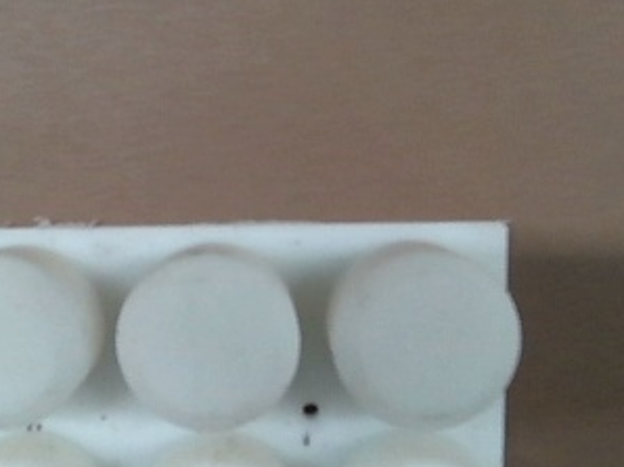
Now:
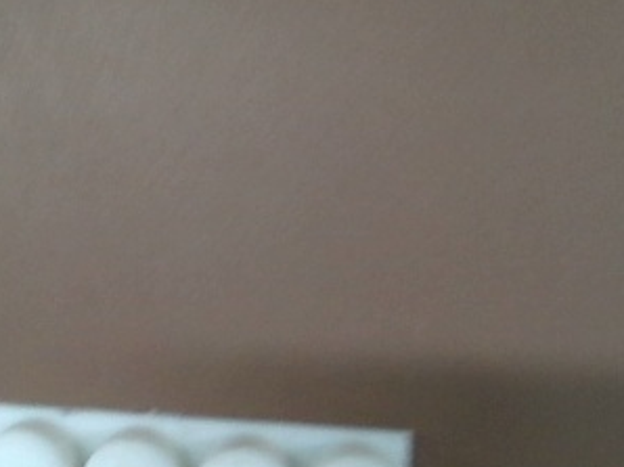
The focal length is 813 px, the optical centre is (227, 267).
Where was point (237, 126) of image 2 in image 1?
out of view
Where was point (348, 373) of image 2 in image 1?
out of view
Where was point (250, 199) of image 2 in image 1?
out of view
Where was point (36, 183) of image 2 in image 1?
out of view
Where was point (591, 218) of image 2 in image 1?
out of view
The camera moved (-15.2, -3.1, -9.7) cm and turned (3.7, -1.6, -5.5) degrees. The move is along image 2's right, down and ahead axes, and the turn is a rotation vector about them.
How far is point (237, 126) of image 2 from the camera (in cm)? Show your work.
In image 1: out of view, so can't triangulate
Depth ~ 24.8 cm
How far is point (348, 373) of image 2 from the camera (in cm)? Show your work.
In image 1: out of view, so can't triangulate
Depth ~ 24.7 cm
